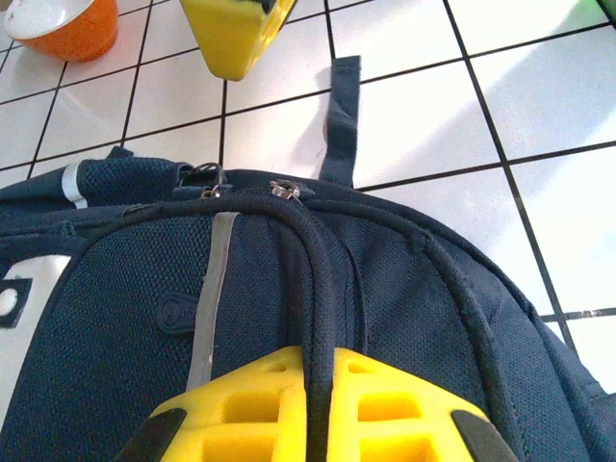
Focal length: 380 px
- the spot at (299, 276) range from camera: 9.6cm
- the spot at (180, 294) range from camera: 11.8cm
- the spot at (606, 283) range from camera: 20.0cm
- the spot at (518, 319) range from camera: 11.9cm
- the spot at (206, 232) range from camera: 12.3cm
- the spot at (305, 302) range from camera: 8.8cm
